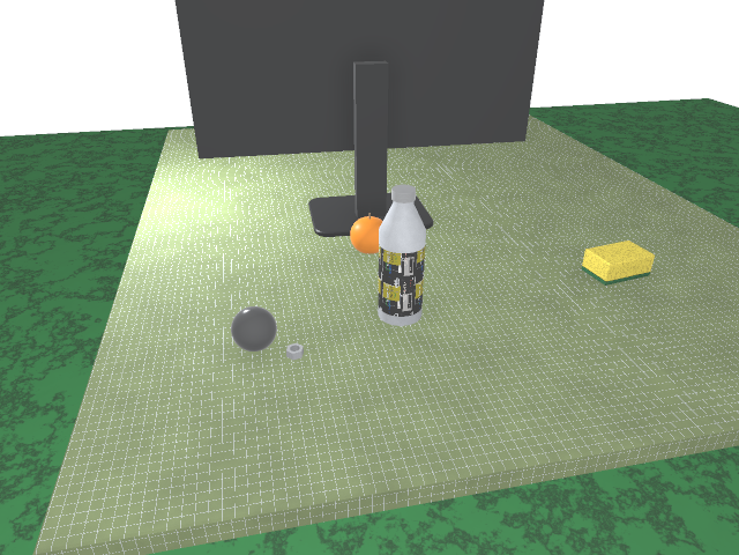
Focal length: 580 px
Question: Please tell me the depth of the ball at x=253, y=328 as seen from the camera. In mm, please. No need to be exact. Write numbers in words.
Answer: Six hundred ninety-four millimetres

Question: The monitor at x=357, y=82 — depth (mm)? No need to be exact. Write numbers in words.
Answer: Nine hundred forty-nine millimetres

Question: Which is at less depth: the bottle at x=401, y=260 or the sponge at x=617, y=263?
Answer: The bottle

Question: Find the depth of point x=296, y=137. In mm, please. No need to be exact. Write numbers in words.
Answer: One thousand one millimetres

